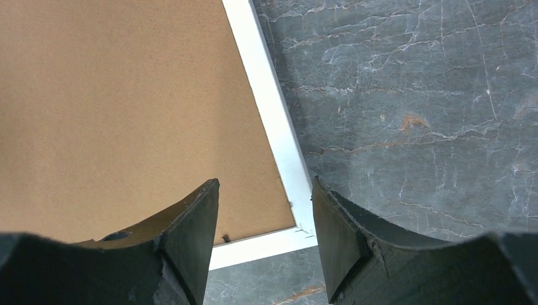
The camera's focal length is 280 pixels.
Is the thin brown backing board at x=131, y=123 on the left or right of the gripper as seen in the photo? left
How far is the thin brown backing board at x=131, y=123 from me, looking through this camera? 22.7 centimetres
